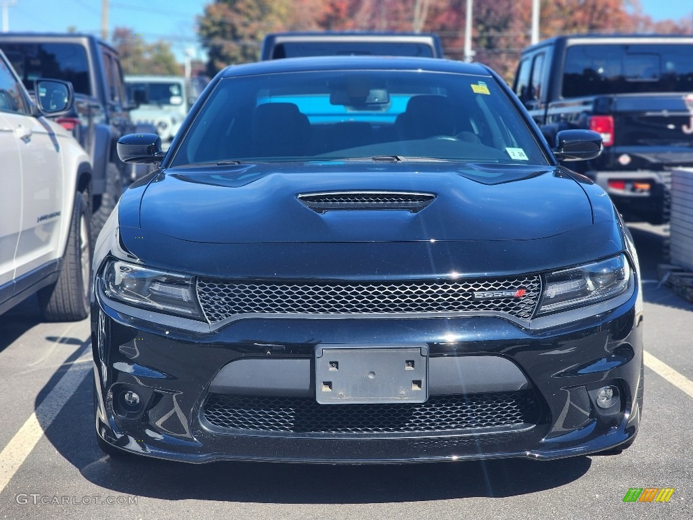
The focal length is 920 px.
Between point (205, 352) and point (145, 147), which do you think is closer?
point (205, 352)

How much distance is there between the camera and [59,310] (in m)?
5.85

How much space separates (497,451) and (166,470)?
4.09 feet

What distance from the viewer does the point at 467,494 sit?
3.17m

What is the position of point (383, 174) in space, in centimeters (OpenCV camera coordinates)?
(14, -33, 351)

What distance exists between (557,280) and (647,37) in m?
7.59

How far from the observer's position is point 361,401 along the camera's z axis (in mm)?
2768

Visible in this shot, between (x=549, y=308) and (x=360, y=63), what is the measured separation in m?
2.27

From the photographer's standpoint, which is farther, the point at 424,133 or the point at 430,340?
the point at 424,133

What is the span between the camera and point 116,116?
9.88m

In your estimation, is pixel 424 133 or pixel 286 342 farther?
pixel 424 133

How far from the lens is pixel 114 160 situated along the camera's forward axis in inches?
365

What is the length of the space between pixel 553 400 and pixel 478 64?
8.06ft

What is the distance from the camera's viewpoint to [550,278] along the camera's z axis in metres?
2.88

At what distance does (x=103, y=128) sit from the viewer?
8586 millimetres

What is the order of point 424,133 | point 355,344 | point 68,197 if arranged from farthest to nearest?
point 68,197 → point 424,133 → point 355,344

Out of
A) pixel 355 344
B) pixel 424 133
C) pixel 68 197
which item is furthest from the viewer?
pixel 68 197

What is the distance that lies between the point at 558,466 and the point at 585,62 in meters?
7.03

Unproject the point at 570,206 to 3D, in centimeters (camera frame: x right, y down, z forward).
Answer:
(77, -19, 319)

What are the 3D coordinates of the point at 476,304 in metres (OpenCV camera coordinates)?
(0.40, 0.14, 2.83)

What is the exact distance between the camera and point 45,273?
203 inches

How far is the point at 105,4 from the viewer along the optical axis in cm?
5403

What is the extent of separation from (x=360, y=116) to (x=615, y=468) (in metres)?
2.32
